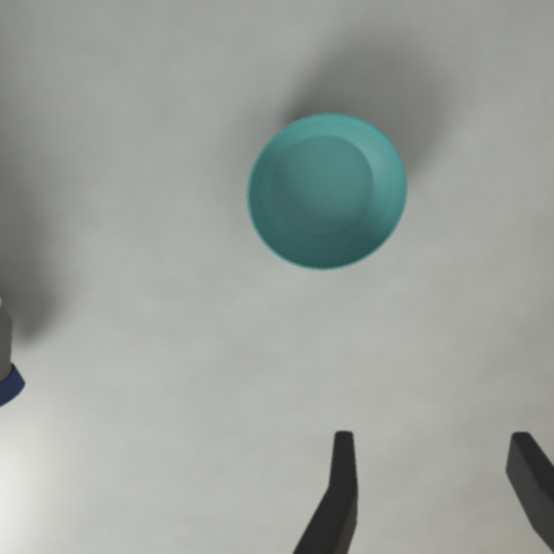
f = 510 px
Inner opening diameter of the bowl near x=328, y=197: 3.4 inches
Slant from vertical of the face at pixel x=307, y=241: 47°
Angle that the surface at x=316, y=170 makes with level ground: 0°
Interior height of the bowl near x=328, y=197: 0.8 inches
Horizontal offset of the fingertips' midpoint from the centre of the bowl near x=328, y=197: 0.7 inches
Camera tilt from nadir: 27°
